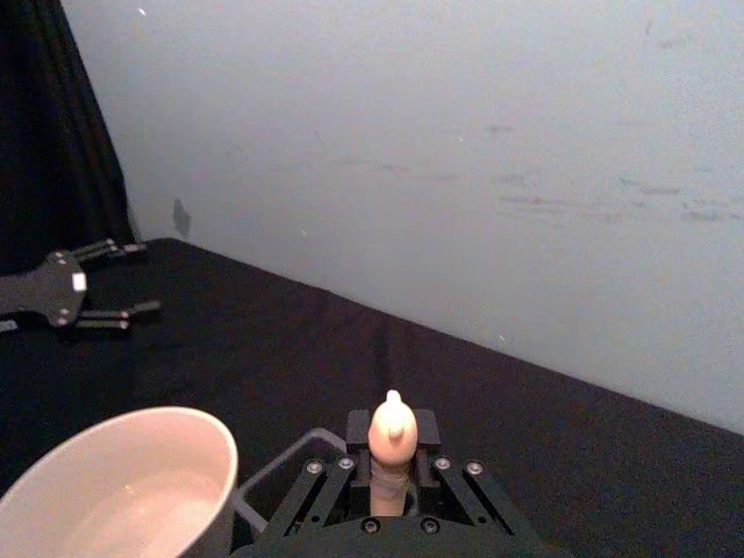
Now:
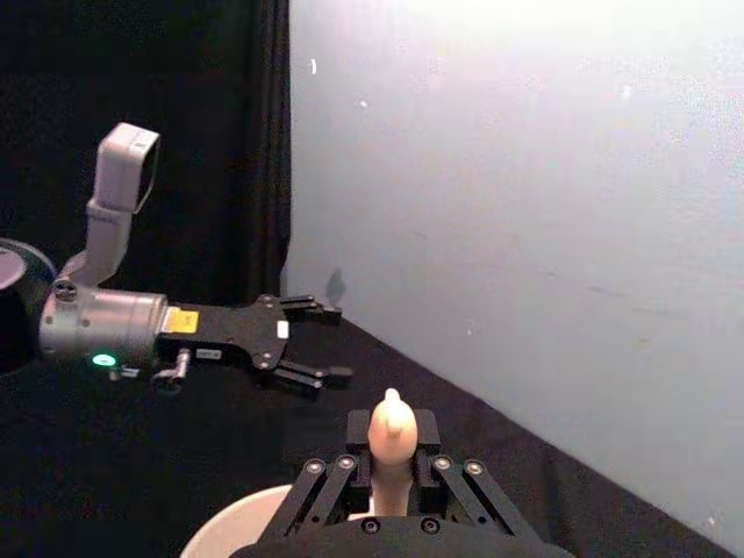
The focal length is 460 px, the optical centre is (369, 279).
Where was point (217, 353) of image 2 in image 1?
[12, 324]
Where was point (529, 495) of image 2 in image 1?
[362, 361]
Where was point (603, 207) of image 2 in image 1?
[378, 88]
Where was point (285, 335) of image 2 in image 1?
[82, 287]
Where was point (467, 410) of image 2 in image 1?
[314, 304]
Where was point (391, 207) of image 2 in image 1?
[204, 123]
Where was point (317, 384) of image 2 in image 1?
[124, 324]
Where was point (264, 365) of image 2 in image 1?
[62, 322]
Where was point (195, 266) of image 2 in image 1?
[23, 230]
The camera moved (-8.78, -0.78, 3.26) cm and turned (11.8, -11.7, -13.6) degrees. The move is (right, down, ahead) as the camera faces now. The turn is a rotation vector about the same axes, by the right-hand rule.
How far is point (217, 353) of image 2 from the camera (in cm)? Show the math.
Match in image 1: (12, 324)
Lens distortion: small
With the camera's turn undone = (12, 324) rotated by (-11.8, 11.7, 13.6) degrees = (126, 343)
Shift in x = 126 - 217 = -91 px
Pixels from centre = 126 - 369 = -243 px
Depth = (focal length · move right - pixels from centre · move ahead) / shift = (460 · (-8.78) - (-243) · 3.26) / (-91) = (-4038.8 - (-792.18)) / (-91) = -3246.62 / (-91) = 35.7 cm
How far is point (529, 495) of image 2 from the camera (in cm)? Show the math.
Match in image 1: (362, 361)
Lens distortion: small
With the camera's turn undone = (362, 361) rotated by (-11.8, 11.7, 13.6) degrees = (426, 473)
Shift in x = 426 - 529 = -103 px
Pixels from centre = 426 - 369 = 57 px
Depth = (focal length · move right - pixels from centre · move ahead) / shift = (460 · (-8.78) - 57 · 3.26) / (-103) = (-4038.8 - 185.82) / (-103) = -4224.62 / (-103) = 41.0 cm
